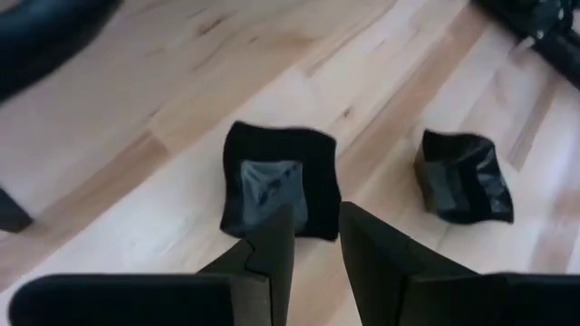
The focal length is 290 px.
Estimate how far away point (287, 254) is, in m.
0.081
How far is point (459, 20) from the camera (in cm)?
40.5
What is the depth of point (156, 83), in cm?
25.3
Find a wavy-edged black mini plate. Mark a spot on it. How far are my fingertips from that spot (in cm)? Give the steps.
Where the fingertips would meet: at (319, 217), depth ≈ 11.0 cm
Wavy-edged black mini plate: at (278, 158), depth ≈ 23.9 cm
Forward = object depth - fingertip depth = 23.9 - 11.0 = 12.9 cm
Right of the fingertips ≈ -2.1 cm
Down from the fingertips ≈ -2.5 cm
Straight-line distance = √(forward² + right² + down²) = √(12.9² + (-2.1)² + (-2.5)²) = 13.3 cm
